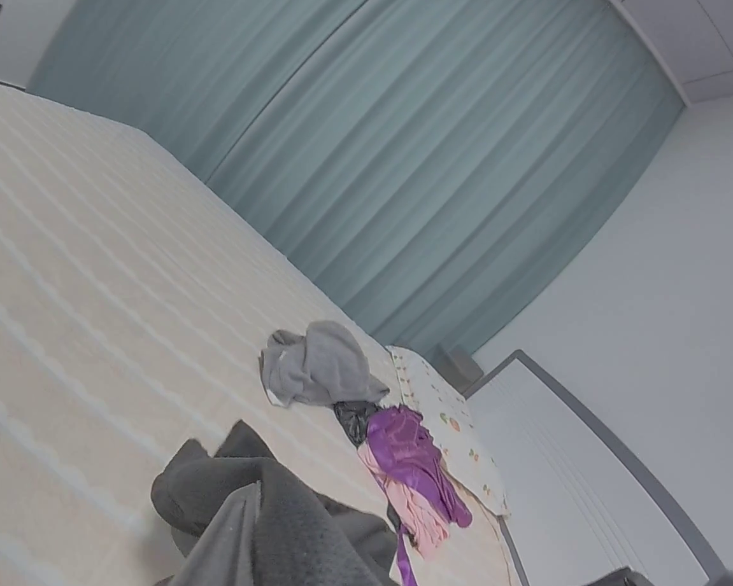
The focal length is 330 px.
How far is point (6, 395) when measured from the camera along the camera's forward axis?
5.84 inches

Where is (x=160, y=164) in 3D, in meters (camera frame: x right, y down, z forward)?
(-0.710, -0.489, 0.996)

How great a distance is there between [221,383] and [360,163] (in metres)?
1.425

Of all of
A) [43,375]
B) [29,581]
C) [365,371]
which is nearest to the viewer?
[29,581]

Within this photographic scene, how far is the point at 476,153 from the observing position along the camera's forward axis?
1629 mm

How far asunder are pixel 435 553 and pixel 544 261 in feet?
5.476

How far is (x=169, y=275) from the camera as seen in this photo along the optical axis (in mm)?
499

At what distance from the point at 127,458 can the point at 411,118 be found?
1.740 meters

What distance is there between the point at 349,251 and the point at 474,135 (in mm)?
859

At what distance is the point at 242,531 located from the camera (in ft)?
0.203

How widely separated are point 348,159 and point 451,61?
2.438 feet

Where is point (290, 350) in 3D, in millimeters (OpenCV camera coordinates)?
(-123, 96, 531)

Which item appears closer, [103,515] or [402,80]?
[103,515]

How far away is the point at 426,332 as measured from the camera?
1.853 metres

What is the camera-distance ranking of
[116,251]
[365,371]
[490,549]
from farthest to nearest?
[490,549], [365,371], [116,251]

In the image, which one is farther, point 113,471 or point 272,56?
point 272,56

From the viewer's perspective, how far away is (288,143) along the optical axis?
154.7 centimetres

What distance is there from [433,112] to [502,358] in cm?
124.0

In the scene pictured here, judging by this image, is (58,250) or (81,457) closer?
(81,457)

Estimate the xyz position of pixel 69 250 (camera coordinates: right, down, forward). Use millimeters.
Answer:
(-389, -69, 324)

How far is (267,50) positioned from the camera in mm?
1429

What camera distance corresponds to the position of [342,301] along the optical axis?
1.752m

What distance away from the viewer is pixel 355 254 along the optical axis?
1.698 meters
